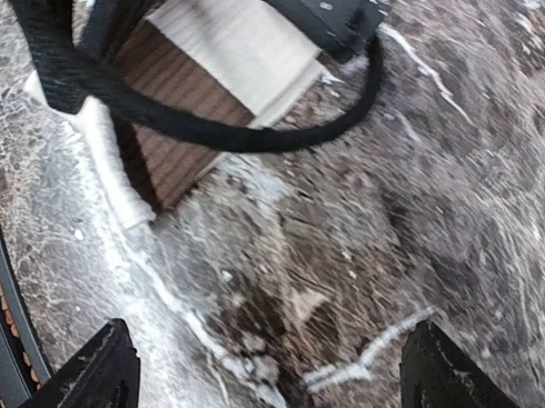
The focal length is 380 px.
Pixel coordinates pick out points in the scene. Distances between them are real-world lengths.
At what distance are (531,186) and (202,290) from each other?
180mm

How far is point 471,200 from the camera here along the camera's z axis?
17.4cm

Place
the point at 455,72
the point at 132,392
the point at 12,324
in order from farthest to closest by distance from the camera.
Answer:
the point at 455,72 → the point at 12,324 → the point at 132,392

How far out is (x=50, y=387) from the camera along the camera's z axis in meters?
0.05

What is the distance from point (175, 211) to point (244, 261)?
0.04 metres

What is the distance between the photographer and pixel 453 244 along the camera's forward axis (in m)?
0.17

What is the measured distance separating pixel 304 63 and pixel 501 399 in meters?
0.16

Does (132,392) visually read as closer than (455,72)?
Yes

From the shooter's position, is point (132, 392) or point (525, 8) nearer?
point (132, 392)

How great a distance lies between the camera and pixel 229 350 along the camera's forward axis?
157 millimetres

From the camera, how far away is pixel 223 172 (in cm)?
16.7

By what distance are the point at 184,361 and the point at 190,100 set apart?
11.6cm

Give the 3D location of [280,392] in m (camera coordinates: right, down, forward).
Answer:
(0.004, 0.084, 0.156)

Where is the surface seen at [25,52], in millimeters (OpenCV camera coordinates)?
(-135, -84, 168)

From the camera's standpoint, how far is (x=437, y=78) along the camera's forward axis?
0.18 meters

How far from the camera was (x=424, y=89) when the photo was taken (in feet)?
0.59

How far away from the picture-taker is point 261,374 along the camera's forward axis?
15.6 centimetres

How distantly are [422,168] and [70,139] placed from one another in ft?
0.56

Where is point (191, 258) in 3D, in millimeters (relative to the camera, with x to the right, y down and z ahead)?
(-35, 24, 161)

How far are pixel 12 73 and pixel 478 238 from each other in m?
0.26

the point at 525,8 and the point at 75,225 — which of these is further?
the point at 525,8

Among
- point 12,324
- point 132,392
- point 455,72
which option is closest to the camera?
point 132,392

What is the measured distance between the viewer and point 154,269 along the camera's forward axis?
159 mm
